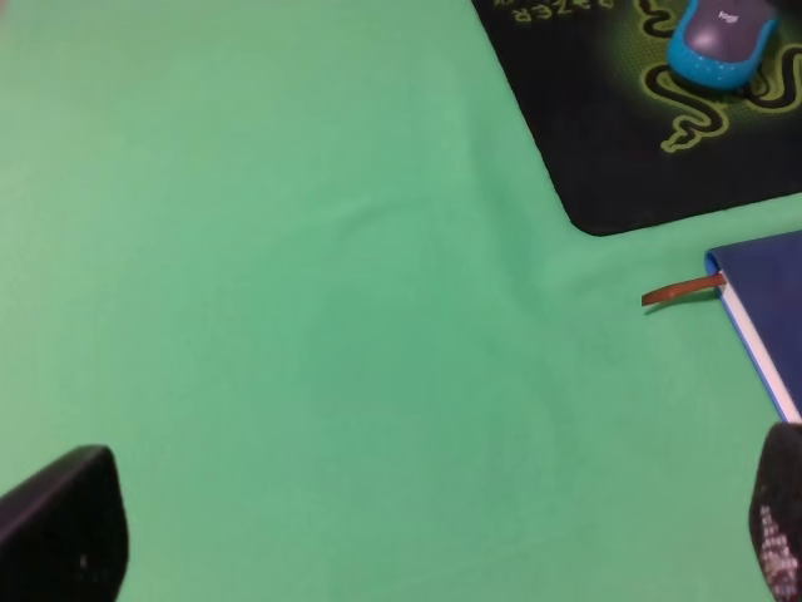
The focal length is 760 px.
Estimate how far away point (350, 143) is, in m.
0.474
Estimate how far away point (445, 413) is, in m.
0.378
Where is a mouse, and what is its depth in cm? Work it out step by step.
Pixel: (722, 39)
Edges: (681, 20), (762, 56)
Apparent size = √((762 - 681)² + (56 - 20)²) = 89 px
Real size ≈ 5.4 cm
Depth = focal length × real size / apparent size = 760 × 5.4 / 89 = 46.1 cm
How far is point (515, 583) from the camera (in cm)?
33.5
